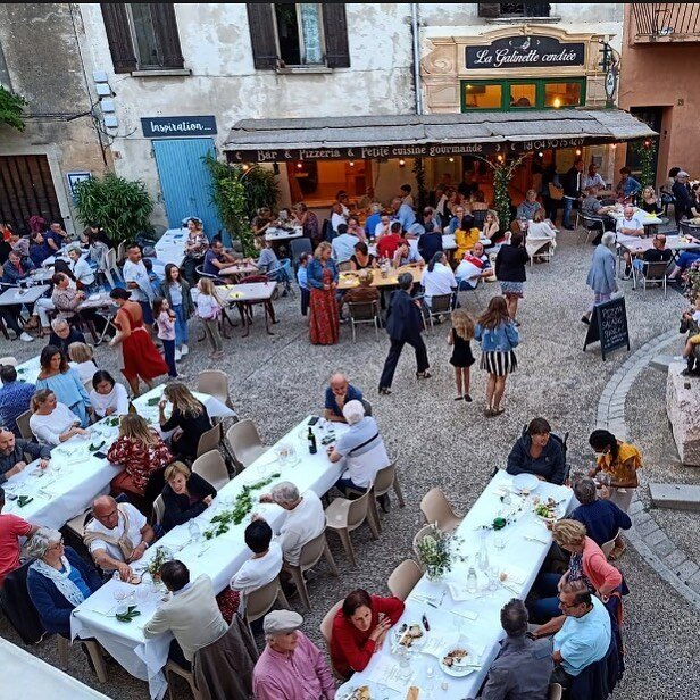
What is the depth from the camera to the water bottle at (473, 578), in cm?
465.2
